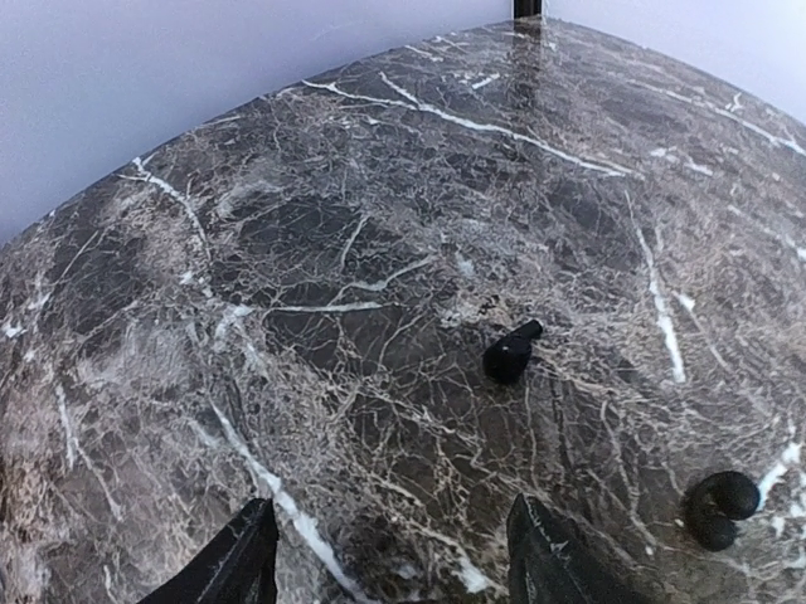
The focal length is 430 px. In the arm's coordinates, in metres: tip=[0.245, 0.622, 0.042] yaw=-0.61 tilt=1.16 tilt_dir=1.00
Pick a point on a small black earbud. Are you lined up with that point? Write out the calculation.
Small black earbud: pixel (505, 361)
Where the gripper would land if lowered vertically: (401, 540)
Gap right in the picture ≈ 0.037 m
Gap up in the picture ≈ 0.057 m
Picture right, in the arm's axes = (cos(yaw), sin(yaw)) = (cos(-0.61), sin(-0.61)) = (0.820, -0.573)
Picture up, in the arm's axes = (-sin(yaw), cos(yaw)) = (0.573, 0.820)
Move = gap right × picture right + gap up × picture up = 0.037 × (0.820, -0.573) + 0.057 × (0.573, 0.820) = (0.063, 0.026) m
New position = tip + move = (0.245, 0.622) + (0.063, 0.026) = (0.308, 0.648) m
Distance to move = √(0.063² + 0.026²) = 0.068 m
Lined up (within 0.02 m)? 0.068 ≥ 0.02, so no
